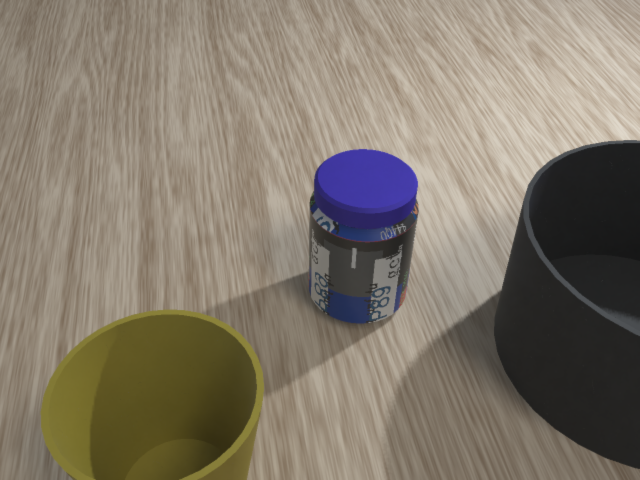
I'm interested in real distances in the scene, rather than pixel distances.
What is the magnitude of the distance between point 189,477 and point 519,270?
0.667ft

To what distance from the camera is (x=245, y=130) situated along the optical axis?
0.58 m

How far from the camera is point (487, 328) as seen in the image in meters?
0.43

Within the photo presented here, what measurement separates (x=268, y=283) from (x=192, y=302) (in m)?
0.05

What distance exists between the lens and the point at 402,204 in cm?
36.9

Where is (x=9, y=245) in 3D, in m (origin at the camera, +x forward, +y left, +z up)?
(0.474, 0.215, -0.004)

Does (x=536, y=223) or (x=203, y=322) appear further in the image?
(x=536, y=223)

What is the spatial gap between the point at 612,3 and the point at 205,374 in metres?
0.69

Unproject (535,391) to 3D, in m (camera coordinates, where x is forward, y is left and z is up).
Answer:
(0.376, -0.118, -0.083)

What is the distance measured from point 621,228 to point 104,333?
0.34m

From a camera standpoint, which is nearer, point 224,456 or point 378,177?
point 224,456

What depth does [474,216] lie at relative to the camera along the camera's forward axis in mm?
507

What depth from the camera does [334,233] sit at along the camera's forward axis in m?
0.38

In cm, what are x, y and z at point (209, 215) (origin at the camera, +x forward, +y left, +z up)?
(50.2, 8.1, 1.8)

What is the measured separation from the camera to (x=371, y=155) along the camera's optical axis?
1.310 ft

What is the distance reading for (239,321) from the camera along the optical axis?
42.8cm

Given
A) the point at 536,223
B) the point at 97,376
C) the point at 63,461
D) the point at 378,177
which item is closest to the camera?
the point at 63,461

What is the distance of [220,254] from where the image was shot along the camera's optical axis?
472 mm

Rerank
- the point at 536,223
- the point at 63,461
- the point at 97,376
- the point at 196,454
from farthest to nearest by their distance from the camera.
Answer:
1. the point at 536,223
2. the point at 196,454
3. the point at 97,376
4. the point at 63,461

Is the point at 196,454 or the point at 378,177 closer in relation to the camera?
the point at 196,454

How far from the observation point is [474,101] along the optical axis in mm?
626

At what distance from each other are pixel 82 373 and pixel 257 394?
8.2 centimetres
